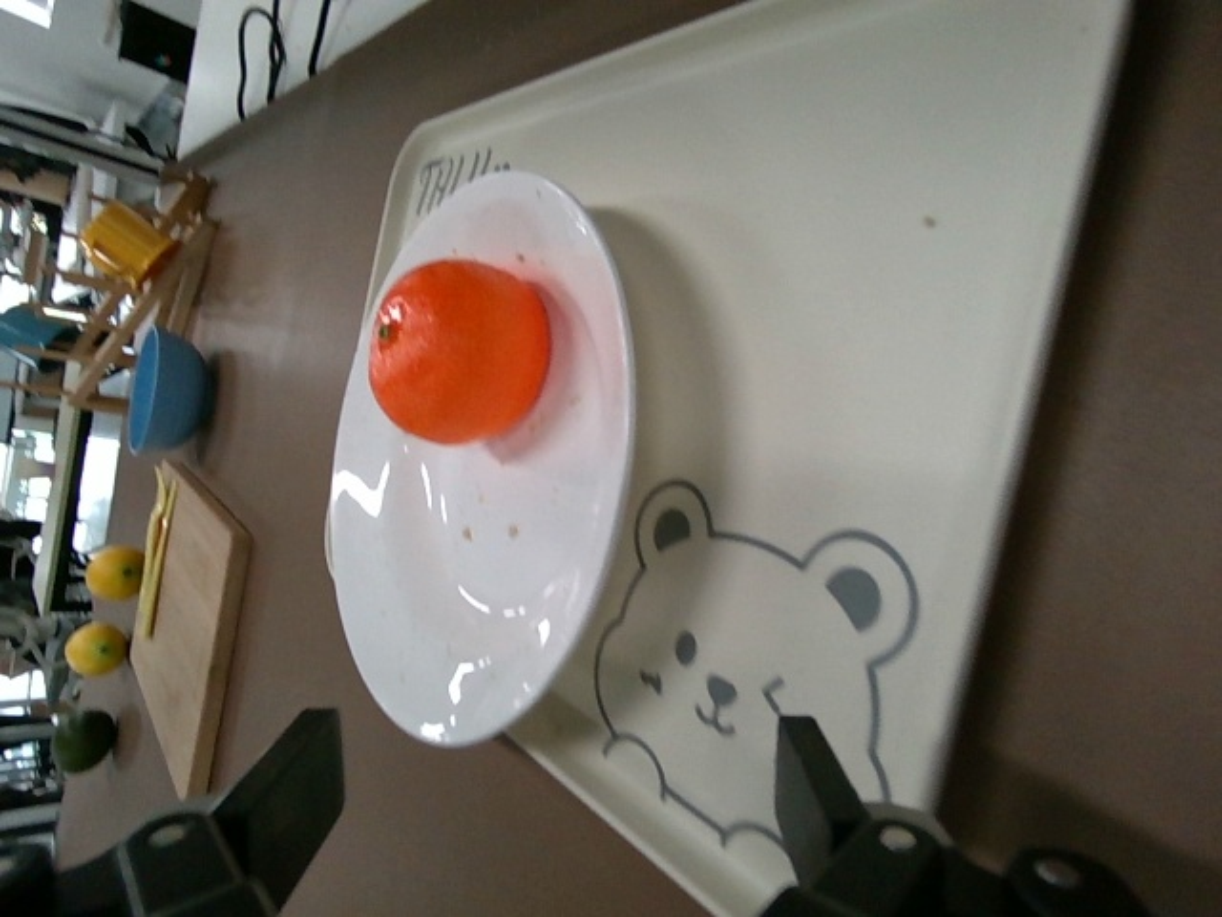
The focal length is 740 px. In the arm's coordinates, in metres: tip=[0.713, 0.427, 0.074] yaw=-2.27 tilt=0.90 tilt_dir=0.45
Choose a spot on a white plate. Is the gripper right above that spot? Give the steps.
White plate: at (468, 549)
Where the gripper would land: (762, 702)
Offset right in the image ~ -0.161 m
Offset up in the image ~ 0.057 m
Image right, in the arm's axes = (cos(yaw), sin(yaw)) = (cos(-2.27), sin(-2.27)) = (-0.644, -0.765)
Image up, in the arm's axes = (-sin(yaw), cos(yaw)) = (0.765, -0.644)
Move = offset right * image right + offset up * image up = -0.161 * (-0.644, -0.765) + 0.057 * (0.765, -0.644) = (0.147, 0.086) m
Goal = tip + move = (0.713, 0.427) + (0.147, 0.086) = (0.860, 0.513) m
Length of the move = sqrt(0.147**2 + 0.086**2) = 0.170 m
Lined up (within 0.02 m)? 0.170 >= 0.02, so no
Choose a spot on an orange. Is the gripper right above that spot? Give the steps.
Orange: at (461, 348)
Where the gripper would land: (762, 702)
Offset right in the image ~ -0.086 m
Offset up in the image ~ 0.119 m
Image right, in the arm's axes = (cos(yaw), sin(yaw)) = (cos(-2.27), sin(-2.27)) = (-0.644, -0.765)
Image up, in the arm's axes = (-sin(yaw), cos(yaw)) = (0.765, -0.644)
Move = offset right * image right + offset up * image up = -0.086 * (-0.644, -0.765) + 0.119 * (0.765, -0.644) = (0.146, -0.011) m
Goal = tip + move = (0.713, 0.427) + (0.146, -0.011) = (0.859, 0.416) m
Length of the move = sqrt(0.146**2 + (-0.011)**2) = 0.146 m
Lined up (within 0.02 m)? 0.146 >= 0.02, so no
